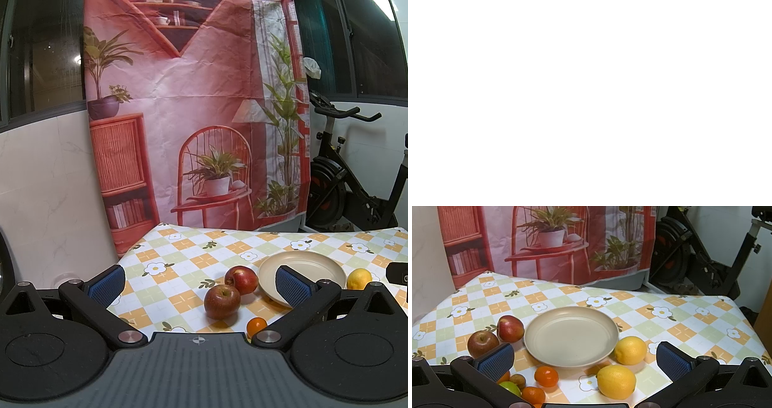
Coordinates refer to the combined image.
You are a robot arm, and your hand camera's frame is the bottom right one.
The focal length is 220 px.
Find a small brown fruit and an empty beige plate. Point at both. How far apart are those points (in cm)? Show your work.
Small brown fruit: at (517, 381), depth ≈ 34.3 cm
Empty beige plate: at (572, 337), depth ≈ 47.5 cm
Offset in the image plane ≈ 10.3 cm
Depth offset = 47.5 - 34.3 = 13.2 cm
Straight-line distance = √(offset in the image plane² + depth offset²) = √(10.3² + 13.2²) = 16.7 cm
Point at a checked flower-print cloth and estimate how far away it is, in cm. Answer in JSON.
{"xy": [683, 322], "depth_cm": 51.4}
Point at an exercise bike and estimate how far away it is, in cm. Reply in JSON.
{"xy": [720, 275], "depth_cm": 110.8}
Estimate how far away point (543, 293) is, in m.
0.652
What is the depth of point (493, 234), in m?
0.931
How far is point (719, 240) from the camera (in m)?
1.317
